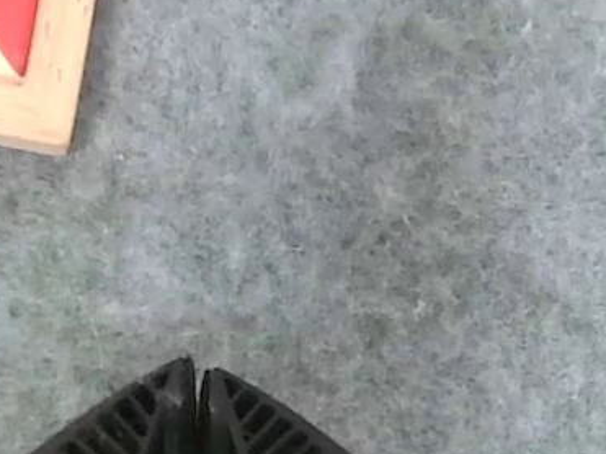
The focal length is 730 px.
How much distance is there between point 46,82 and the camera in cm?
12.8

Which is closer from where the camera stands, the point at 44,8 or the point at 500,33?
the point at 44,8

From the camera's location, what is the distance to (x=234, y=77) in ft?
0.49

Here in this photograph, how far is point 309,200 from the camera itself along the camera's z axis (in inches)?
5.91

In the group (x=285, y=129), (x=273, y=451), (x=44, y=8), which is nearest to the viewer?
(x=273, y=451)

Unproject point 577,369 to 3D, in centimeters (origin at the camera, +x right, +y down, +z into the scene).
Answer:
(6.1, 3.2, 16.6)

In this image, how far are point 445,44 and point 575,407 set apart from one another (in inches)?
3.33

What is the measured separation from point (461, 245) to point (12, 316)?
93 mm

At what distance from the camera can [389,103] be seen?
159 mm

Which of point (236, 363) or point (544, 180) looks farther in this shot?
point (544, 180)

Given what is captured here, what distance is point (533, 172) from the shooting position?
0.17m

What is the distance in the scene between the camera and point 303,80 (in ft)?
0.50

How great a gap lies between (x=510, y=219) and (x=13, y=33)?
4.25 inches

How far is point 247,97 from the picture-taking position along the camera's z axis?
14.9 centimetres

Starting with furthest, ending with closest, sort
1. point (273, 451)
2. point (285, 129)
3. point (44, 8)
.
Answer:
point (285, 129) → point (44, 8) → point (273, 451)

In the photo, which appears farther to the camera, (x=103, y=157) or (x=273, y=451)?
(x=103, y=157)

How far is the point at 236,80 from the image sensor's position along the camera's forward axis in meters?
0.15

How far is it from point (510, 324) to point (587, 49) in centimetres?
6.7

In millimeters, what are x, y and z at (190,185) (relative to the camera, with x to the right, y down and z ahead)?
(-22, -8, 142)

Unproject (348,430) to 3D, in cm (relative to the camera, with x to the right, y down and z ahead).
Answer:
(0.9, 4.1, 14.7)

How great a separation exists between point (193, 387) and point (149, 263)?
0.088 ft

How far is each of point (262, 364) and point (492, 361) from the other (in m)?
0.05

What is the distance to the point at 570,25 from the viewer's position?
0.18 meters
